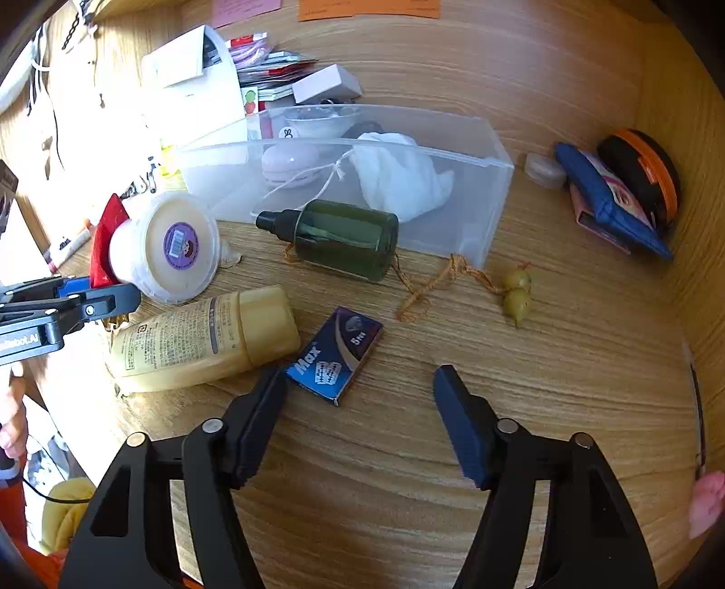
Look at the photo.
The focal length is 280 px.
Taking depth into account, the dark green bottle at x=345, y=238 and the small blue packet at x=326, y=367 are 7 centimetres apart.
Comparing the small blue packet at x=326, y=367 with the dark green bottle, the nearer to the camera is the small blue packet.
